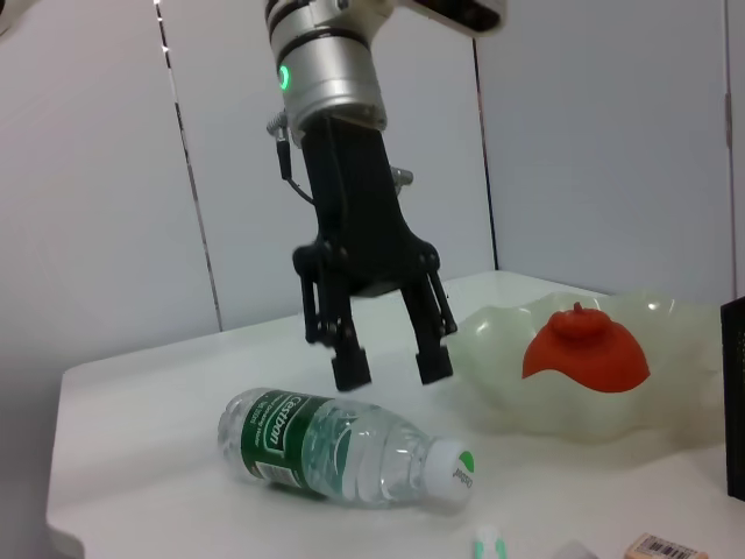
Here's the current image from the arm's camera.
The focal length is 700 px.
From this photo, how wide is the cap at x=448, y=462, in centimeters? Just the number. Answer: 2.9
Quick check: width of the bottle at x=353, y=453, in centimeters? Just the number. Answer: 6.0
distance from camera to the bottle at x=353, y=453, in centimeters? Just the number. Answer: 42.1
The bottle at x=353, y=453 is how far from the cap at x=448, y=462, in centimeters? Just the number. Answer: 6.1
